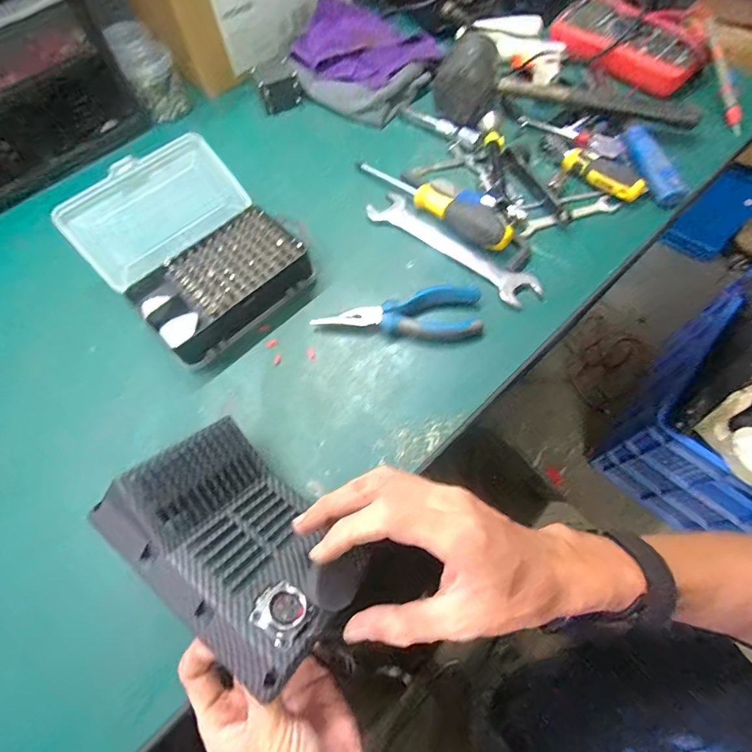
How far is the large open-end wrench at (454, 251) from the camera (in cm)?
43.9
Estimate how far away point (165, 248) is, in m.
0.365
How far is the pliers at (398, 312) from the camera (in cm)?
38.7
